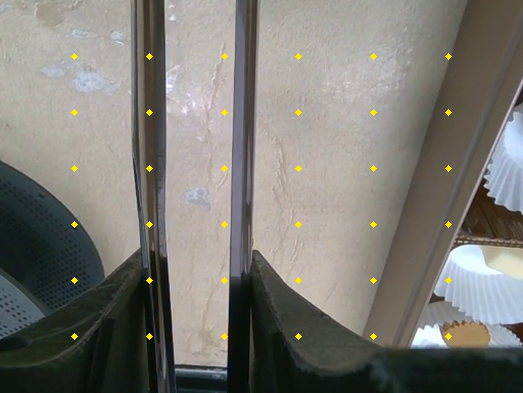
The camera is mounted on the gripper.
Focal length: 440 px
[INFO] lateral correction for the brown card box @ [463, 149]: right
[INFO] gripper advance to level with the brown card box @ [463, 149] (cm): 5
